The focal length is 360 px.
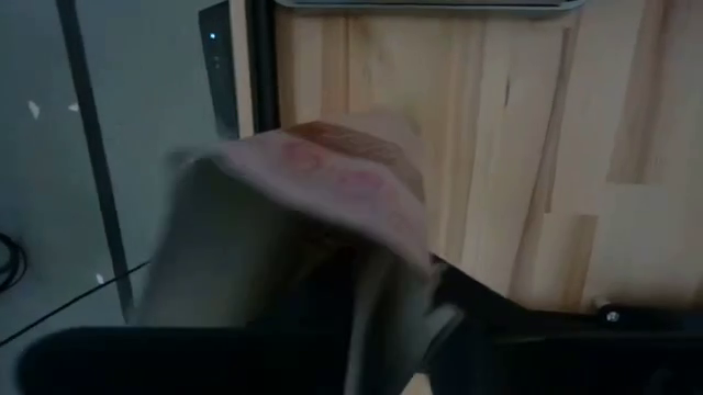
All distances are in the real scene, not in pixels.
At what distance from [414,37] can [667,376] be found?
300mm

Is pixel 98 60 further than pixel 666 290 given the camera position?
Yes

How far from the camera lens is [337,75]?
0.31 m

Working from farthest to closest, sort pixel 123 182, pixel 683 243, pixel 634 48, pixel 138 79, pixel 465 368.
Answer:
1. pixel 123 182
2. pixel 138 79
3. pixel 683 243
4. pixel 634 48
5. pixel 465 368

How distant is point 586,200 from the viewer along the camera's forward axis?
30.9 centimetres

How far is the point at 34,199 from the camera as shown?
55.58 inches

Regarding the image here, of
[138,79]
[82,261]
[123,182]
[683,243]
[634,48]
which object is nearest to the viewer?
[634,48]

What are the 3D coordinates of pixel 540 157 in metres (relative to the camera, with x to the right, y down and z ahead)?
(0.161, -0.038, 0.304)

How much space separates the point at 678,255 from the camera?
31.0 cm

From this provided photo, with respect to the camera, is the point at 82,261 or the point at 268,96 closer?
the point at 268,96

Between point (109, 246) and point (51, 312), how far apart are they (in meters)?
0.51

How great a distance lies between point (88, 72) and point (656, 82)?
5.018ft

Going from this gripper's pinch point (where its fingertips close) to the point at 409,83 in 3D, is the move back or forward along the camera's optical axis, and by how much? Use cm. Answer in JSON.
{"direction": "forward", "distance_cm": 19.5}

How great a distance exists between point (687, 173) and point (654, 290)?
10.8 centimetres

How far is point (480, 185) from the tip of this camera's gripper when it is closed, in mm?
236

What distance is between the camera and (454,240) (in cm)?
33.6

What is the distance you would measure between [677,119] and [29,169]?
187.7cm

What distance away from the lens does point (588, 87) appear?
0.933 ft

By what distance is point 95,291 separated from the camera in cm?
149.8

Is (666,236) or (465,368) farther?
(666,236)

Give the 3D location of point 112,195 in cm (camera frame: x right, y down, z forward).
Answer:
(-91.9, -2.0, 134.4)

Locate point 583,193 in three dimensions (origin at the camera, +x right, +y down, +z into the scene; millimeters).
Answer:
(200, -6, 308)

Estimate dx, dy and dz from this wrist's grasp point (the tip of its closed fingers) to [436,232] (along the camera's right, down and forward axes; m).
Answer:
(0.068, 0.010, 0.226)

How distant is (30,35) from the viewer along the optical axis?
121.7 cm

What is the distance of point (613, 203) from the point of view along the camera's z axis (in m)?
0.31

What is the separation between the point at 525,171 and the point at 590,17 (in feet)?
0.42

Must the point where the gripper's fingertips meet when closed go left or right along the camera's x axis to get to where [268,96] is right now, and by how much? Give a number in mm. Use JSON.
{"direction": "left", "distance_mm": 86}
